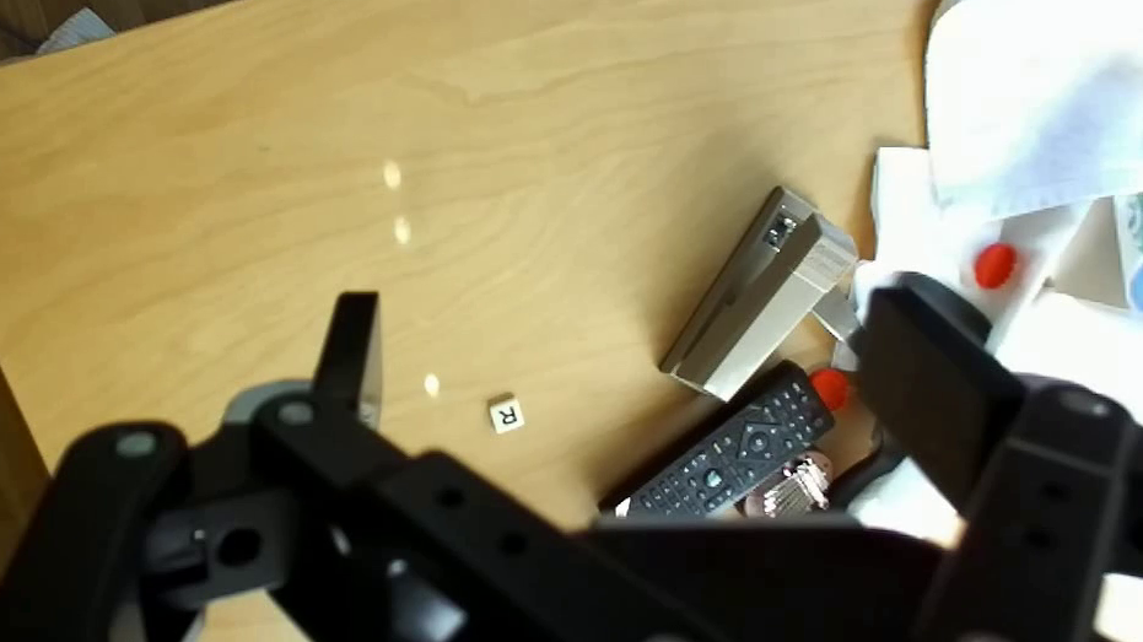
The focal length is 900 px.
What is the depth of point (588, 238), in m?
0.552
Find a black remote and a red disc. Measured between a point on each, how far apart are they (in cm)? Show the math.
Black remote: pixel (764, 427), depth: about 58.2 cm
Red disc: pixel (998, 258), depth: about 63.6 cm
Difference in the image plane: about 21.3 cm
Depth difference = 63.6 - 58.2 = 5.4 cm
Straight-line distance = sqrt(difference in the image plane^2 + depth difference^2) = sqrt(21.3^2 + 5.4^2) = 22.0 cm
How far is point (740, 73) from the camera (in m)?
0.549
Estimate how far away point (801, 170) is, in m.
0.572
